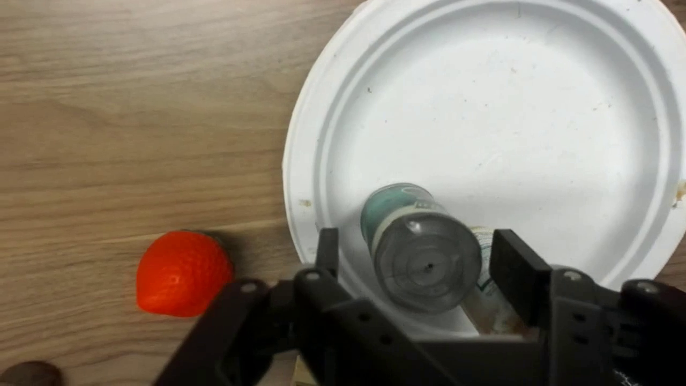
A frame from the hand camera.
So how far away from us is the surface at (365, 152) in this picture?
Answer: 21.2 cm
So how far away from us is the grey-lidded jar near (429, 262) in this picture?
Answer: 15.2 cm
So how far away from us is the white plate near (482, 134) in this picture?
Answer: 21.3 cm
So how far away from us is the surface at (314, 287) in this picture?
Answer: 11.5 cm
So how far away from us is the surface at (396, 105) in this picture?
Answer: 20.7 cm
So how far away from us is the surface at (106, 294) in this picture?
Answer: 22.6 cm
